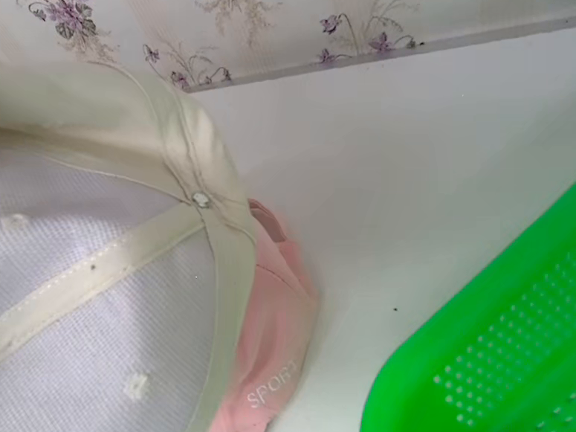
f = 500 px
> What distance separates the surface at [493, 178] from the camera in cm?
Approximately 41.8 cm.
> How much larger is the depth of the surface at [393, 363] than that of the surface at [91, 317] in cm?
Looks like 12.7 cm.
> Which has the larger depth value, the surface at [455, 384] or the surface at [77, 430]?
The surface at [455, 384], I'd say.
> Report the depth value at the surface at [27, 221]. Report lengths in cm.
About 13.9 cm from the camera.
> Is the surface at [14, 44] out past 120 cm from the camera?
nope
